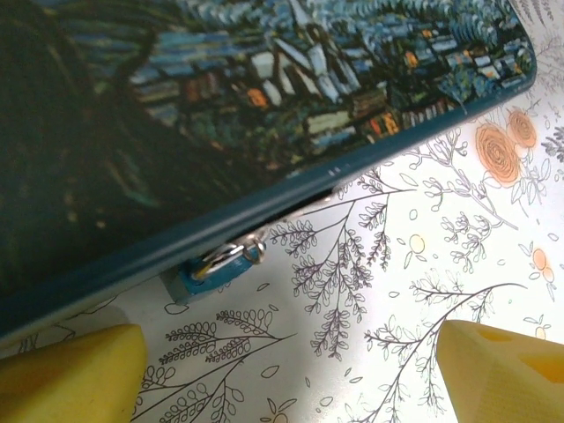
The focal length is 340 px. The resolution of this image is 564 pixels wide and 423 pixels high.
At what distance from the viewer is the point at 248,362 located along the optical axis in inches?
4.30

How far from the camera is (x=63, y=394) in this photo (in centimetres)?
6.2

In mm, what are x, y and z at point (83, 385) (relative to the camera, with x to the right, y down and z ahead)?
(-40, 34, 67)

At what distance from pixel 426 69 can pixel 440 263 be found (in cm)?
11.4

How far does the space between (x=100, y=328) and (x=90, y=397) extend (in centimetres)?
2.8

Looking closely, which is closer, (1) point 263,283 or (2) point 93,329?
(2) point 93,329

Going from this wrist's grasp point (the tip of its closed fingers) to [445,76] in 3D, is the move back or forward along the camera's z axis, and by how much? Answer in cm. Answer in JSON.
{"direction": "back", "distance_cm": 2.5}

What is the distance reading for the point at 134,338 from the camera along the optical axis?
0.290 feet

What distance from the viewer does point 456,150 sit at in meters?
0.187

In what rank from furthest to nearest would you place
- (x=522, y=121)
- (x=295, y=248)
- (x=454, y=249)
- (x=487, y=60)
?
1. (x=522, y=121)
2. (x=454, y=249)
3. (x=295, y=248)
4. (x=487, y=60)

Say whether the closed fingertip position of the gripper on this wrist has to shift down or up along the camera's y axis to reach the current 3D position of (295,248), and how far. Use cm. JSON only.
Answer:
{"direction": "up", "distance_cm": 2.1}

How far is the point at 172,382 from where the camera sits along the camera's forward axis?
9.9cm

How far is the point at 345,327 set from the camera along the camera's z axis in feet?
0.419

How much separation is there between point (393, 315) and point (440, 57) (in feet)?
0.334

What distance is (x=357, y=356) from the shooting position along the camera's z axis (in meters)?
0.127

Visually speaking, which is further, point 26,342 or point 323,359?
point 323,359

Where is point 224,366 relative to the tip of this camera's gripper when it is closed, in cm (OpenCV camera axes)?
(-2.1, 1.3, 1.2)

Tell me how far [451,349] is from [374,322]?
49 mm

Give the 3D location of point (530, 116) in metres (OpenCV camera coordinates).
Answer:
(0.169, -0.066, 0.234)

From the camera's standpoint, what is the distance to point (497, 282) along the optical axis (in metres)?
0.172

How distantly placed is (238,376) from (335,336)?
38 mm

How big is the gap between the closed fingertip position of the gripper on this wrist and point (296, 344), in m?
0.027

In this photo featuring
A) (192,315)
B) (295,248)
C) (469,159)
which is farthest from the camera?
(469,159)

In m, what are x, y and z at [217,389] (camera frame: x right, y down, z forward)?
(-0.021, 0.054, 0.103)

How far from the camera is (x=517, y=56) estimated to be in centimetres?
8.2

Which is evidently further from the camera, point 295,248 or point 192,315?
point 295,248

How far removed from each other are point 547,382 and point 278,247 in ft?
0.271
